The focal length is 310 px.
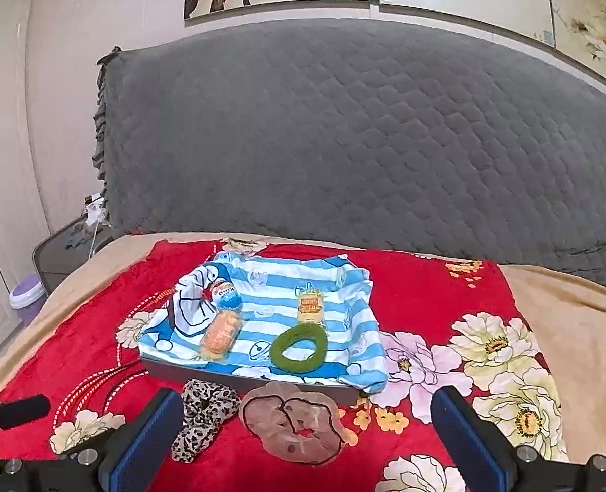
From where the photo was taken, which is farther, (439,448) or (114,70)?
(114,70)

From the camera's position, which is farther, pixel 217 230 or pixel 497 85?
pixel 217 230

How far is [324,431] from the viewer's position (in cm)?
27.0

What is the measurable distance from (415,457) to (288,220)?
0.62 m

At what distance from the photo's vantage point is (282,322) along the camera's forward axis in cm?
46.5

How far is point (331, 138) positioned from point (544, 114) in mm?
533

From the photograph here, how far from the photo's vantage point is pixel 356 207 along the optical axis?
0.74 m

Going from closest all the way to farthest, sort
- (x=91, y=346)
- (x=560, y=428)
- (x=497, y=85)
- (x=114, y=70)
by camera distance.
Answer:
1. (x=560, y=428)
2. (x=91, y=346)
3. (x=497, y=85)
4. (x=114, y=70)

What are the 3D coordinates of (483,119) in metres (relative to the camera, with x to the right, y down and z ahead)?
(0.403, -0.309, 0.579)

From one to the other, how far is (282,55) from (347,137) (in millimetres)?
259

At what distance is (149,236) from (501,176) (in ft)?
3.05

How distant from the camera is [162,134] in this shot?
0.74 meters

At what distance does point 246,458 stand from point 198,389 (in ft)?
0.32

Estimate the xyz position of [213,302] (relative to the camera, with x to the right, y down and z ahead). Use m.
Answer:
(-0.145, 0.088, 0.477)

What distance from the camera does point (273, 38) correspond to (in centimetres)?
62.4

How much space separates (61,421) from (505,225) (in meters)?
0.97

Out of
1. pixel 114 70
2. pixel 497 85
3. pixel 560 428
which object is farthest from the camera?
pixel 114 70

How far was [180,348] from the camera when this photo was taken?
39.9 cm

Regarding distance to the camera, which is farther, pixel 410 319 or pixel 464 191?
pixel 464 191

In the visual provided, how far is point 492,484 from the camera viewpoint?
0.05 meters

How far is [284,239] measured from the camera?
2.461 ft

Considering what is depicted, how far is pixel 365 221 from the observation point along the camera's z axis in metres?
0.75

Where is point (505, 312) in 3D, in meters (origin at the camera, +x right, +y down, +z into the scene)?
(0.343, 0.099, 0.432)
